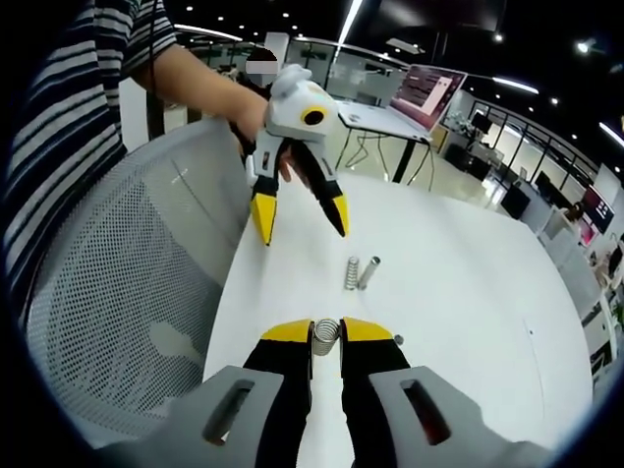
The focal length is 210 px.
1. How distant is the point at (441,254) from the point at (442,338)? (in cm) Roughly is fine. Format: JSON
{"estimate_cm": 19}
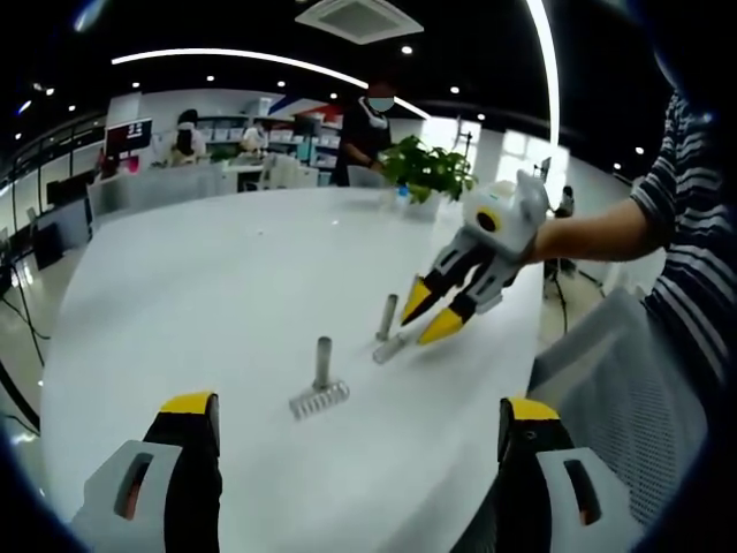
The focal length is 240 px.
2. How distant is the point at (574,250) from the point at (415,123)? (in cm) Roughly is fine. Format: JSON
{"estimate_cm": 566}
